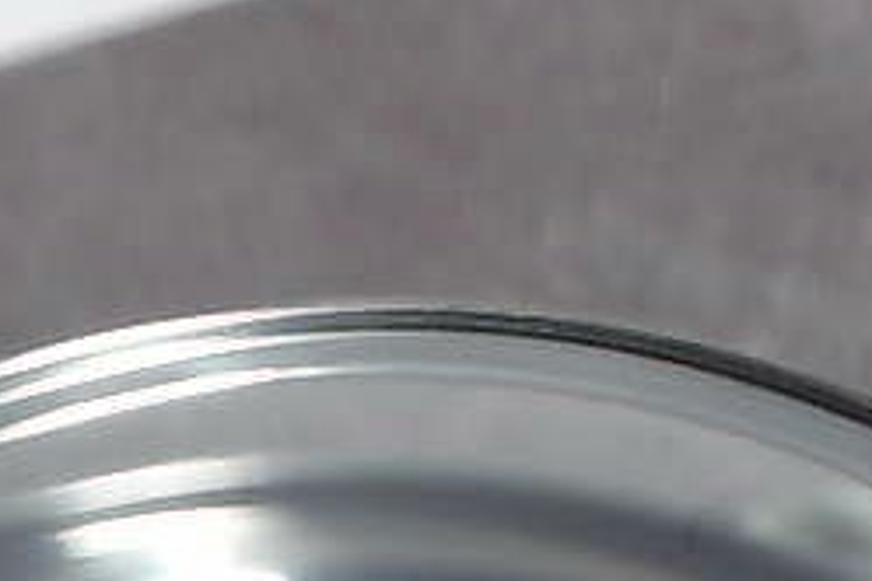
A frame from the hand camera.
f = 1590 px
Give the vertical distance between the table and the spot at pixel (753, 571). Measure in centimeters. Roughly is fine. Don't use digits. sixteen centimetres
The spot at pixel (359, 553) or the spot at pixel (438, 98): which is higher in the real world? the spot at pixel (359, 553)
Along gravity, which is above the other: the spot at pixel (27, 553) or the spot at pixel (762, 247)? the spot at pixel (27, 553)
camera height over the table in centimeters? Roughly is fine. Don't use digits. twenty-nine centimetres
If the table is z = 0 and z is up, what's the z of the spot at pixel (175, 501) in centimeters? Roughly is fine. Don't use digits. sixteen centimetres
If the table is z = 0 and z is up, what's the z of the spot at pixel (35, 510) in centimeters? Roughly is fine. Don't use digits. sixteen centimetres
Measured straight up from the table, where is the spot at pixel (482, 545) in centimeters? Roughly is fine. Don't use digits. sixteen centimetres
